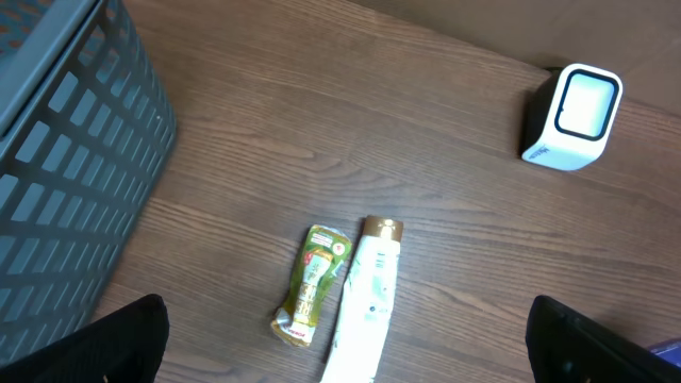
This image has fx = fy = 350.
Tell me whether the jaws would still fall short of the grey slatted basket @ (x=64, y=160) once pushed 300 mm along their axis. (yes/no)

No

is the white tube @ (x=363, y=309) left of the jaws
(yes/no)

No

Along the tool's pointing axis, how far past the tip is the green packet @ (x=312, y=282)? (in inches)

9.0 in

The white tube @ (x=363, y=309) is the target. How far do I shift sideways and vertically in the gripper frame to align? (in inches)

Right by 1.0 in, down by 9.0 in

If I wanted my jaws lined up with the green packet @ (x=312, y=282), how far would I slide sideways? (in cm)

Left by 3.3 cm

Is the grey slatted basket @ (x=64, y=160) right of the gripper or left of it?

Left

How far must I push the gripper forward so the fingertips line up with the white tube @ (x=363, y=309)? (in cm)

23.3 cm

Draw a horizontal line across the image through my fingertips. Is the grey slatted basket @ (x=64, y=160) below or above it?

Above

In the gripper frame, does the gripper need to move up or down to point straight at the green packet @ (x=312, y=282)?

Down

